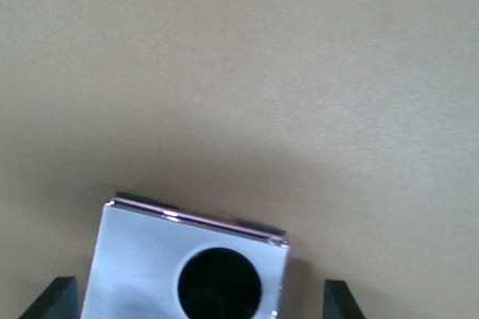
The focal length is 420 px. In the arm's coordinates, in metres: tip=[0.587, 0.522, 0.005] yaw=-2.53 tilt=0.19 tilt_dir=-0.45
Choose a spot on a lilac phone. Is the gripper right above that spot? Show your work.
Lilac phone: at (176, 308)
Where the gripper would land: (204, 289)
Gap right in the image ≈ -0.010 m
Gap up in the image ≈ -0.005 m
Image right, in the arm's axes = (cos(yaw), sin(yaw)) = (cos(-2.53), sin(-2.53)) = (-0.819, -0.574)
Image up, in the arm's axes = (-sin(yaw), cos(yaw)) = (0.574, -0.819)
Move = gap right × image right + gap up × image up = -0.010 × (-0.819, -0.574) + (-0.005) × (0.574, -0.819) = (0.005, 0.010) m
New position = tip + move = (0.587, 0.522) + (0.005, 0.010) = (0.592, 0.532) m
Length of the move = √(0.005² + 0.010²) = 0.011 m
Lined up (within 0.02 m)? 0.011 < 0.02, so yes
